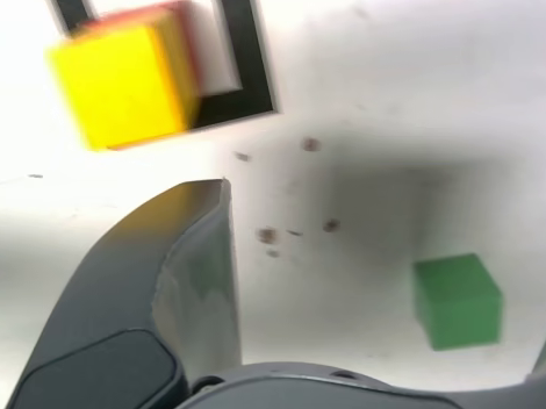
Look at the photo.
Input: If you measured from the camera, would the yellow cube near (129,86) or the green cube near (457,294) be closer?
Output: The yellow cube
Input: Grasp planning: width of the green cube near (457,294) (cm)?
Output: 5.1 centimeters
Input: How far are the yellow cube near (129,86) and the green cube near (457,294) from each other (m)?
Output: 0.218 meters
